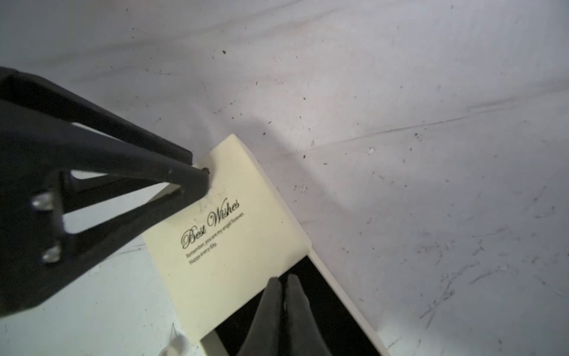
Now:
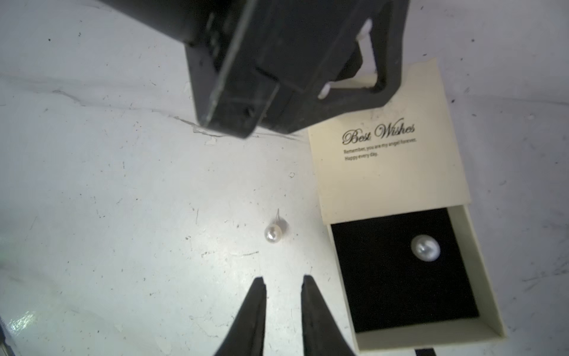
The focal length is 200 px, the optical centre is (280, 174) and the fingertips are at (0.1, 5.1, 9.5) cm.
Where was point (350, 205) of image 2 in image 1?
[208, 311]
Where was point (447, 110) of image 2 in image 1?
[259, 173]
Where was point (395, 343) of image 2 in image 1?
out of view
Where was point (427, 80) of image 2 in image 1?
[233, 154]
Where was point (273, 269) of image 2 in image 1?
out of view
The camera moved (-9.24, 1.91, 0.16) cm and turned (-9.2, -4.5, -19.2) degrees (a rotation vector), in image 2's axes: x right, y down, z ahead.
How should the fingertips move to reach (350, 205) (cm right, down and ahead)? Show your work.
In image 1: (208, 311)
Lens distortion: small
With the camera's turn undone = (208, 311) rotated by (9.2, 4.5, 19.2) degrees = (199, 241)
Parallax in x = 199 - 350 = -151 px
Pixels from centre = 199 - 280 = -81 px
Depth = (focal length * move right - pixels from centre * move ahead) / parallax = (200 * (-9.24) - (-81) * 0.16) / (-151) = (-1848 - (-12.96)) / (-151) = -1835.04 / (-151) = 12.2 cm
Right of the camera = (x - centre x) * depth / focal length = (350 - 280) * 12.2 / 200 = 4.3 cm
Down from the camera = (y - centre y) * depth / focal length = (205 - 174) * 12.2 / 200 = 1.9 cm
Offset = (right, down, depth) - fingertips = (4.3, 1.9, 12.2) - (0.1, 5.1, 9.5) = (4.2, -3.2, 2.7) cm
Would closing now pinch that exact spot? no
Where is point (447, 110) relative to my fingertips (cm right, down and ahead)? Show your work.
In image 1: (259, 173)
Lens distortion: small
With the camera's turn undone = (259, 173) rotated by (9.2, 4.5, 19.2) degrees = (281, 137)
Parallax in x = 281 - 447 = -166 px
Pixels from centre = 281 - 280 = 1 px
Depth = (focal length * move right - pixels from centre * move ahead) / parallax = (200 * (-9.24) - 1 * 0.16) / (-166) = (-1848 - 0.16) / (-166) = -1848.16 / (-166) = 11.1 cm
Right of the camera: about 9.3 cm
Down from the camera: about -3.3 cm
Offset = (right, down, depth) - fingertips = (9.3, -3.3, 11.1) - (0.1, 5.1, 9.5) = (9.2, -8.4, 1.6) cm
Would closing now pinch that exact spot? no
